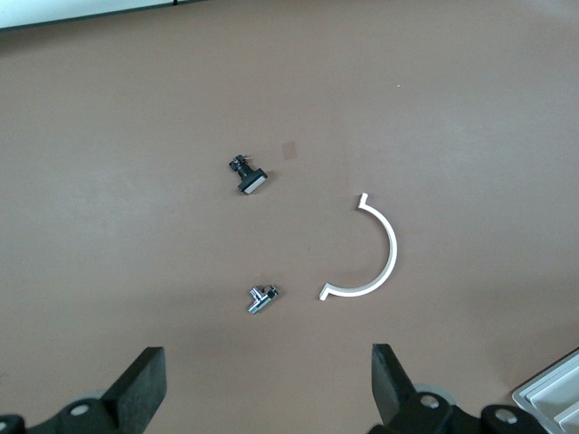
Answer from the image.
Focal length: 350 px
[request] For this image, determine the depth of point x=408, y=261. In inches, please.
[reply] 23.6
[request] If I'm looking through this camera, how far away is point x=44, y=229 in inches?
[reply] 25.3
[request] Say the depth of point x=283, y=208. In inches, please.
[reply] 24.1
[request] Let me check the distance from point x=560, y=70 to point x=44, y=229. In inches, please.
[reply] 36.9
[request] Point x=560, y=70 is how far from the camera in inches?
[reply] 22.5
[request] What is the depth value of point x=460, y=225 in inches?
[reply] 23.3
